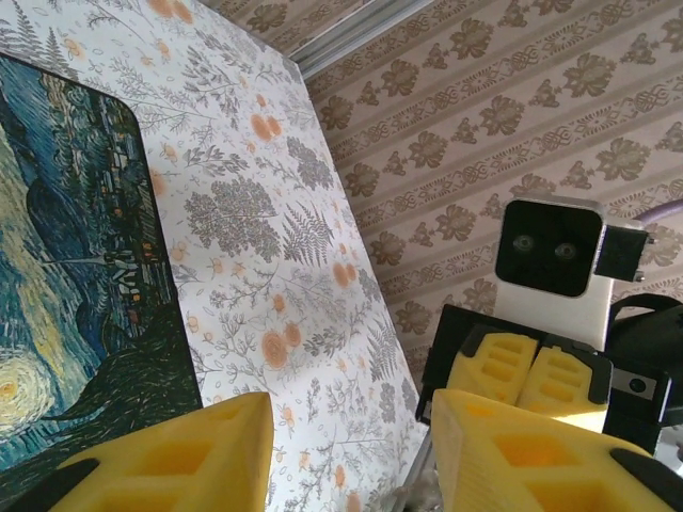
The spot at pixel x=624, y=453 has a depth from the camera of 6.2 centimeters.
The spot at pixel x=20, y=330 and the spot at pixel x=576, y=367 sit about 21.5 centimeters from each other.
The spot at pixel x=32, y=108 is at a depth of 19.7 centimeters.
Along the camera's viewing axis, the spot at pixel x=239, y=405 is 8.2 centimeters out.
